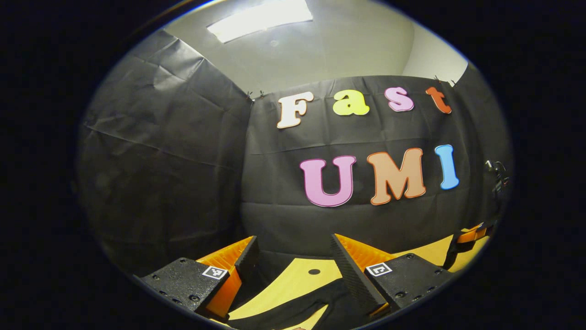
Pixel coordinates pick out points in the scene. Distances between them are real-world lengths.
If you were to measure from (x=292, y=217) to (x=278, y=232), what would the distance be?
0.477 ft

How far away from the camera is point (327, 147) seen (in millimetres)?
793

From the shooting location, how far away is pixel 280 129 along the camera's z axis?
957 millimetres

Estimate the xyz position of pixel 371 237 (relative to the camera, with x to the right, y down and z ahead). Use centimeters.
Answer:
(41.0, 41.4, 58.6)

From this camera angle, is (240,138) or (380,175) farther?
(240,138)

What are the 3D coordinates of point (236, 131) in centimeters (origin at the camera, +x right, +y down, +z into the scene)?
(-38.4, -26.8, 90.6)

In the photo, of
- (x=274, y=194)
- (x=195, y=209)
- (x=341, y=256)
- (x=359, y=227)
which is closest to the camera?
(x=341, y=256)

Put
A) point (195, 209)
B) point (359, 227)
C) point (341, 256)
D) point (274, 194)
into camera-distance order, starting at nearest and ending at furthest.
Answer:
point (341, 256), point (195, 209), point (359, 227), point (274, 194)

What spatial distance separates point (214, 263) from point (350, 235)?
0.729 m

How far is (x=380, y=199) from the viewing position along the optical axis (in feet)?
2.023

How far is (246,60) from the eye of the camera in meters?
1.542

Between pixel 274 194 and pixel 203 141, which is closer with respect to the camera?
pixel 203 141

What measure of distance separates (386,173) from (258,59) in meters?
2.289

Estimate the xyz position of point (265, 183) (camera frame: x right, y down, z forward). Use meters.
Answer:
(-0.169, 0.121, 0.894)

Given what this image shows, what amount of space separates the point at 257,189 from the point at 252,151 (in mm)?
317

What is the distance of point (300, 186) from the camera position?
2.617ft

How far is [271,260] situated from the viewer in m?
0.739

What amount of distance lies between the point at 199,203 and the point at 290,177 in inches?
20.42

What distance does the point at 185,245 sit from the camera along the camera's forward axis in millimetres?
373

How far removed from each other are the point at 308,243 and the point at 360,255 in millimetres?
715

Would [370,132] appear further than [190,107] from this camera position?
Yes

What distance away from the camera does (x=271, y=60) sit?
157.5 cm

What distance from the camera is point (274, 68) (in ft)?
5.772
